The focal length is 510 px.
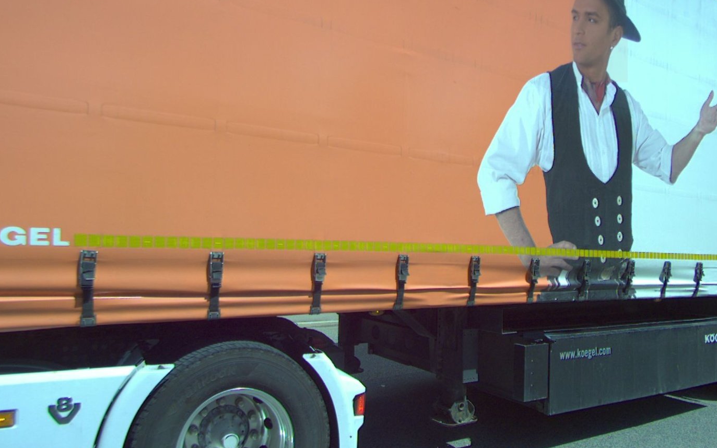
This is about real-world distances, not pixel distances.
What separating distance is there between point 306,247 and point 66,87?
4.05ft

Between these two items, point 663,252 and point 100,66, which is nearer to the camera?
point 100,66

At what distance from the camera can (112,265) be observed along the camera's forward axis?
215 centimetres

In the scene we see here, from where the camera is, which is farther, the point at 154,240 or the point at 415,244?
the point at 415,244

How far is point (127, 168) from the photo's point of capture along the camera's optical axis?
2.18 meters

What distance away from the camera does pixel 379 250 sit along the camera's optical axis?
9.53 ft

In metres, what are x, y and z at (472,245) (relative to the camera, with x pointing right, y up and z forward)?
(0.73, -0.13, 3.33)

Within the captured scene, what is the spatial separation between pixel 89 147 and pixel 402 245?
5.54 feet

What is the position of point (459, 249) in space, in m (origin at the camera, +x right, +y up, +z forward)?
(0.63, -0.15, 3.23)

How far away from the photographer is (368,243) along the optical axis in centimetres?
289

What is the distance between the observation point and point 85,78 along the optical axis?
83.4 inches

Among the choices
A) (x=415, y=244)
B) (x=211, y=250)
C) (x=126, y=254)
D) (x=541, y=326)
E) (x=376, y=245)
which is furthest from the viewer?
(x=541, y=326)

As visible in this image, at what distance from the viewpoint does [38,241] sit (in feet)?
6.64

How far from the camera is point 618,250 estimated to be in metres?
4.22

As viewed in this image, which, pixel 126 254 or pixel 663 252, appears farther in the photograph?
pixel 663 252

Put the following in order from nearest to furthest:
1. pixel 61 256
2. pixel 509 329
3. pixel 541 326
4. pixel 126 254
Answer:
pixel 61 256 → pixel 126 254 → pixel 509 329 → pixel 541 326

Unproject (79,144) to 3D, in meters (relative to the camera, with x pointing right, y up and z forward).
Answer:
(-1.15, 0.31, 2.10)

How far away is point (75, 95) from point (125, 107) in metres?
0.19

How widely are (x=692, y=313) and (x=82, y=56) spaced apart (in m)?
6.32

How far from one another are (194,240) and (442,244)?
153 centimetres

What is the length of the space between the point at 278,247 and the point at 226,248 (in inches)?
10.2

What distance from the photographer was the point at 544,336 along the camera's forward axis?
159 inches

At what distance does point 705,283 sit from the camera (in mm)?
4810
